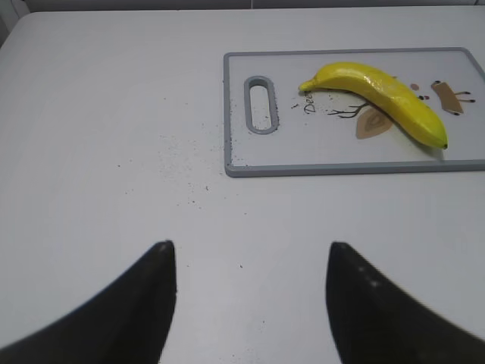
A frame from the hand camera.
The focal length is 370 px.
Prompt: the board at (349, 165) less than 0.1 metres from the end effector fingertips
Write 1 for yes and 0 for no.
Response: 0

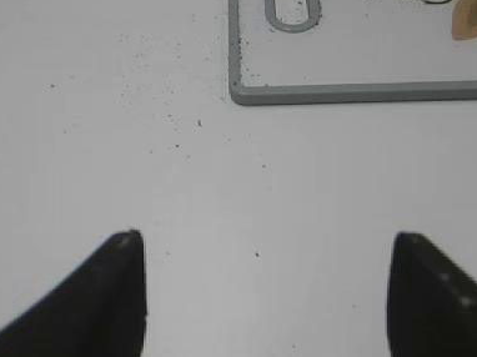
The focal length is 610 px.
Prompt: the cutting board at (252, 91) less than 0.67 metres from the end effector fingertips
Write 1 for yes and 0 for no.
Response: 1

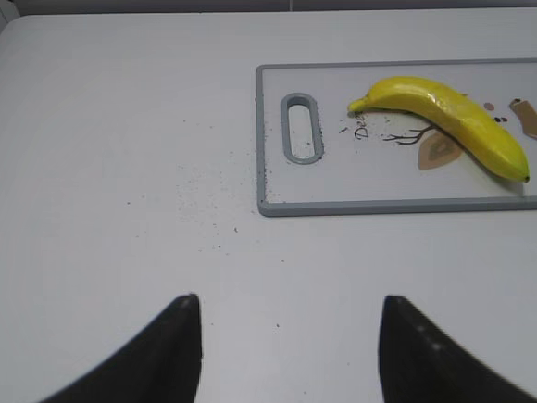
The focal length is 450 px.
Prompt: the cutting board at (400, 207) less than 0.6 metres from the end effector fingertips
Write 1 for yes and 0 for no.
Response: 1

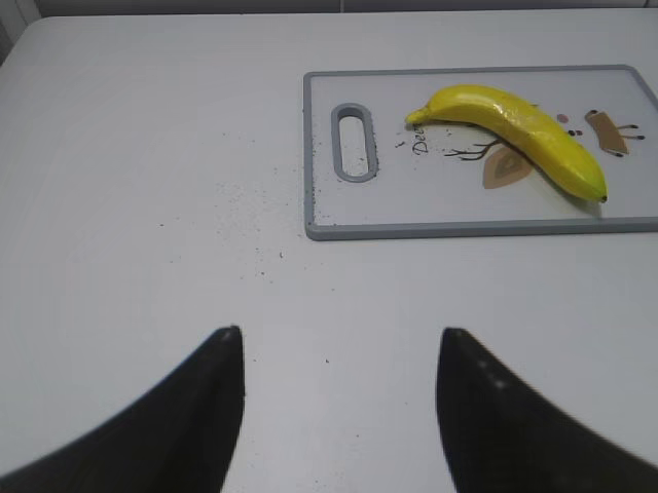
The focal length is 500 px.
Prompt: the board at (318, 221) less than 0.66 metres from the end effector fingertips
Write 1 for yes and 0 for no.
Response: 1

